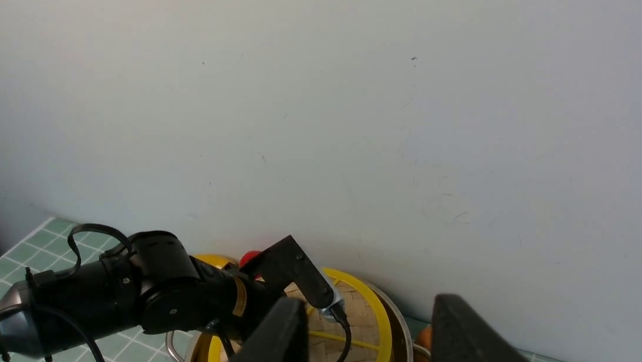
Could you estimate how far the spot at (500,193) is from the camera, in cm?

Looks like 56.5 centimetres.

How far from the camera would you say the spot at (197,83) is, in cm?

I'd say 66.5 centimetres.

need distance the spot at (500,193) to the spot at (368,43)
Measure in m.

About 0.213 metres apart.

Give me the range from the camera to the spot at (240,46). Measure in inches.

Approximately 23.7 inches.

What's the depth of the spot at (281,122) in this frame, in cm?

Estimated at 64.4 centimetres.

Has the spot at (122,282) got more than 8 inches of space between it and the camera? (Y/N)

Y

